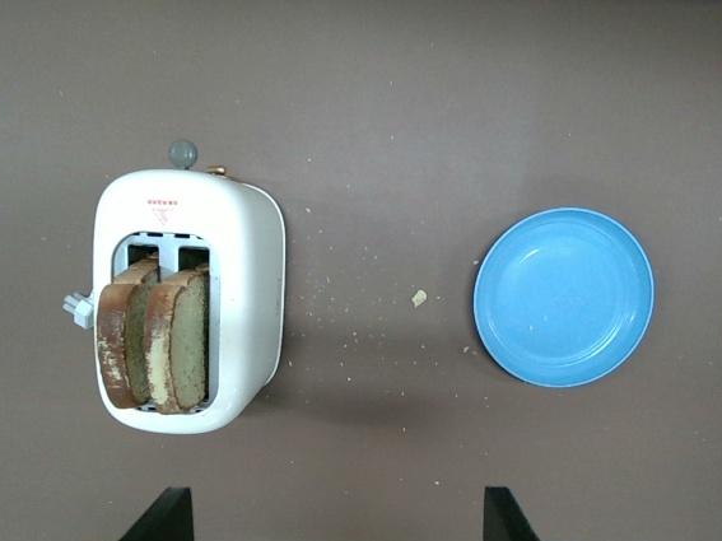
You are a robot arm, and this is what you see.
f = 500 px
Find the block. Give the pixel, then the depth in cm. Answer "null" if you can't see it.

null

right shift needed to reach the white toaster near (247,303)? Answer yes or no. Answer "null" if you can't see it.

no

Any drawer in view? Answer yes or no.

no

